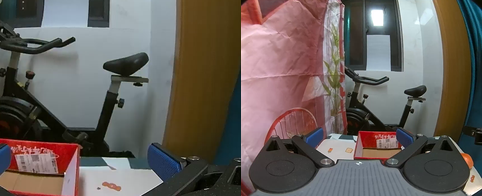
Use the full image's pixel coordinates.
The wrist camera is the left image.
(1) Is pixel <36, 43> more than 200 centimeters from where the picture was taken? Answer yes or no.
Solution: No.
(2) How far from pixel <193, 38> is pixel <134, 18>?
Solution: 64.7 centimeters.
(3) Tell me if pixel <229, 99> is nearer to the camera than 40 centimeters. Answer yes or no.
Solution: No.
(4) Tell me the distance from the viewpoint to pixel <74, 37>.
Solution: 132.1 centimeters.
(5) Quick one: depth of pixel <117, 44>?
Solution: 135.1 centimeters.
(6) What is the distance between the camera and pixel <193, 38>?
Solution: 75.9 centimeters.
